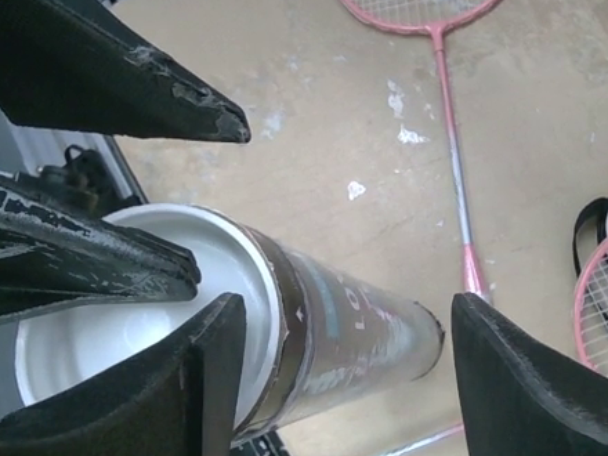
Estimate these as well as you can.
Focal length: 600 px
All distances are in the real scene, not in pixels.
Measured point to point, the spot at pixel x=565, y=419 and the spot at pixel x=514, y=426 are twenty millimetres apart.
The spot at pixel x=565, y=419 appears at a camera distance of sixty-nine millimetres.
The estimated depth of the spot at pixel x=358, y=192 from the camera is five hundred fifty-eight millimetres.
